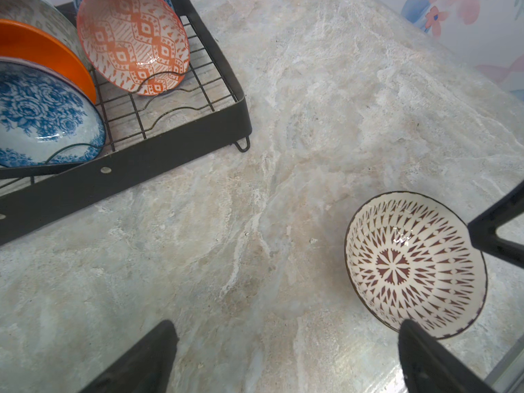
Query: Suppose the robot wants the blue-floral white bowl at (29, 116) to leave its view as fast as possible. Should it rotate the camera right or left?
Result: right
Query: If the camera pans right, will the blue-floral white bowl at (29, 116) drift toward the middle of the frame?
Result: no
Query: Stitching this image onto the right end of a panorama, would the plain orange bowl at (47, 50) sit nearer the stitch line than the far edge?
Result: yes
